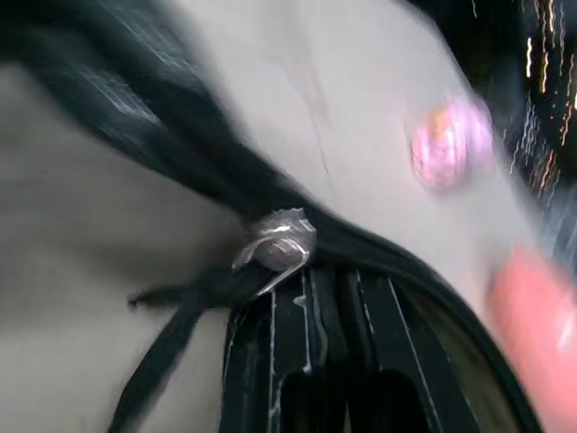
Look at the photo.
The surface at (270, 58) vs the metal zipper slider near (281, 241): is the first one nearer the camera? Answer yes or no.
no
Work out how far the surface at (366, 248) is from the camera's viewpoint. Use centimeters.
Maybe 7.7 centimeters.
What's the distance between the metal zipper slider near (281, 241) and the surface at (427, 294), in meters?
Straight line: 0.032 meters.
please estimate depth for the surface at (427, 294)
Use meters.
It's 0.076 meters away.
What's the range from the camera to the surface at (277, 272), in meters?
0.072 meters, roughly.
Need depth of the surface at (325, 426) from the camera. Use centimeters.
The surface at (325, 426) sits about 6.0 centimeters away.
